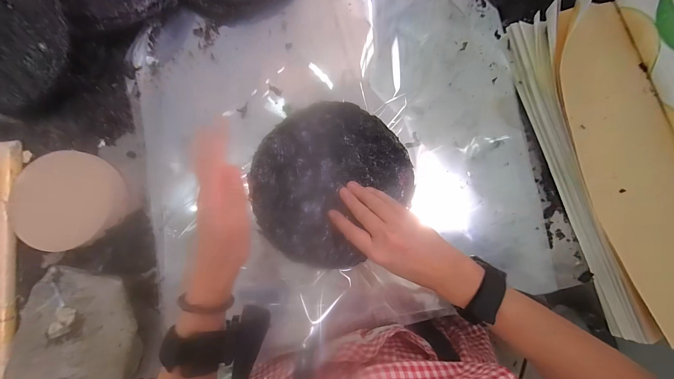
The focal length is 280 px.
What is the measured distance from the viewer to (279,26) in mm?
463

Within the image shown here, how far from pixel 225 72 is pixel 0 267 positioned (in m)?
0.402

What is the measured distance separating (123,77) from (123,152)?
11.7 cm

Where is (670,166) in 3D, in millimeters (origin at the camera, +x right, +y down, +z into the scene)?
(522, -36, 445)

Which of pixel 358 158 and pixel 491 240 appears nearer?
pixel 358 158

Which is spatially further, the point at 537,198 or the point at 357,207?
the point at 537,198

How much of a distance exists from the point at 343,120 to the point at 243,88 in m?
0.193

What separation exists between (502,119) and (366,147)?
0.819ft

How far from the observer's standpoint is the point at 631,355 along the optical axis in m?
0.719

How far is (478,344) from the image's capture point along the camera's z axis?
39.5 cm

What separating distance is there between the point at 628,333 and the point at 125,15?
0.833 meters

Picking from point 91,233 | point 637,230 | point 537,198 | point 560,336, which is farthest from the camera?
point 637,230

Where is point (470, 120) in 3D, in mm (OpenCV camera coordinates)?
(209, -109, 447)

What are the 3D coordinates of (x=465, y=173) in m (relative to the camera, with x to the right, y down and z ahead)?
(0.197, -0.025, 0.438)

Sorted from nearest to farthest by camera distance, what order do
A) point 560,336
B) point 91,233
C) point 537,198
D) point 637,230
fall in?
point 560,336 < point 91,233 < point 537,198 < point 637,230

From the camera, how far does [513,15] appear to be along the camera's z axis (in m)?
0.464

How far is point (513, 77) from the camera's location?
1.503ft

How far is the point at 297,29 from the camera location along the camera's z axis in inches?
18.13

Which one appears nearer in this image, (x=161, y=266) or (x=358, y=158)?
(x=358, y=158)

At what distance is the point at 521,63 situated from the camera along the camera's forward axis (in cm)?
44.4

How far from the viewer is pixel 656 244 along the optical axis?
47.7 centimetres

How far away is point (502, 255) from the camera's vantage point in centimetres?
41.4

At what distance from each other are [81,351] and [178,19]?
0.501 metres
